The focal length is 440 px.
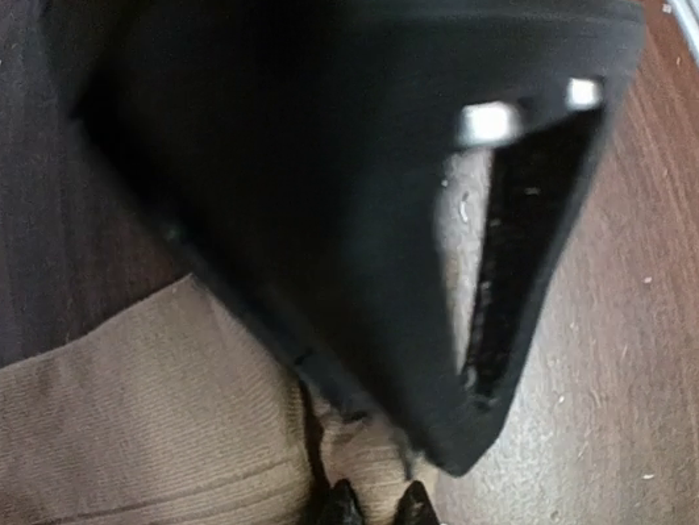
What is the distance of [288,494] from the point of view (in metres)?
0.09

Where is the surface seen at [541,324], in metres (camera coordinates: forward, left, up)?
(0.114, -0.053, -0.017)

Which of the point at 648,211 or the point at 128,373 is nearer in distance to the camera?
the point at 128,373

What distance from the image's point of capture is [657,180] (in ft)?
0.41

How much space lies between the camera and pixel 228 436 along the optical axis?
96 millimetres

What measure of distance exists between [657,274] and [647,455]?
0.196 feet

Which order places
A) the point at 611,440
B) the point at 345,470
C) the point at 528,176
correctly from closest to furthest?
the point at 528,176 → the point at 345,470 → the point at 611,440

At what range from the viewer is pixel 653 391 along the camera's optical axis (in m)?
0.11

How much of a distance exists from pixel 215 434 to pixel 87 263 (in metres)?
0.06

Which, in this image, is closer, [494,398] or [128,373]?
[494,398]

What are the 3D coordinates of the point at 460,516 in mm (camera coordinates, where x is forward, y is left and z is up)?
(102, -29, -68)

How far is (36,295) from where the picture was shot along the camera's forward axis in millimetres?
100

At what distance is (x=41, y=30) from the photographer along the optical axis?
0.11m

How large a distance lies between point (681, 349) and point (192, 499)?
0.504ft

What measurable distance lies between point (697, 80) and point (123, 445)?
245 millimetres

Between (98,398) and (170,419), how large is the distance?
0.02 metres

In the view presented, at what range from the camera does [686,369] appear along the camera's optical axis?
11.6 cm

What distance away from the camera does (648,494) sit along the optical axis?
108mm

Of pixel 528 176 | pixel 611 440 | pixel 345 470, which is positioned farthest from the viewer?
pixel 611 440

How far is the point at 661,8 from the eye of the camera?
0.14 meters

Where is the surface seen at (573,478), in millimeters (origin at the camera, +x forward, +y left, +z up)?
(107, -64, -63)

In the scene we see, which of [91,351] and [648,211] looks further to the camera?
[648,211]

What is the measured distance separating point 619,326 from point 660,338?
0.02 metres
